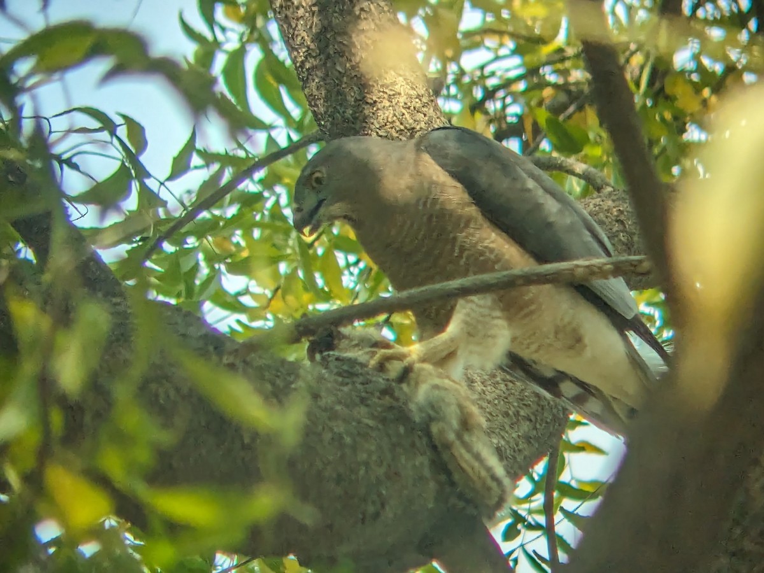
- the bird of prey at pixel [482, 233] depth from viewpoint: 63.1 cm
